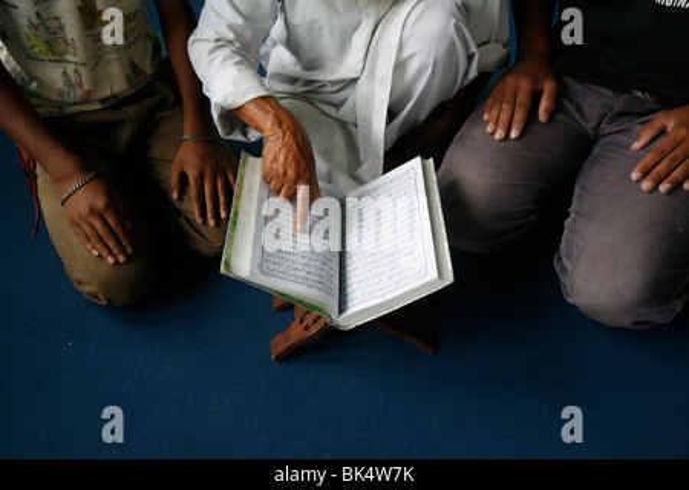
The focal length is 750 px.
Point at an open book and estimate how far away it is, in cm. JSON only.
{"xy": [343, 242], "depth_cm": 111.7}
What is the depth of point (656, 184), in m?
1.157
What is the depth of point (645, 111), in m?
1.219
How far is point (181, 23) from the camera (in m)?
1.295
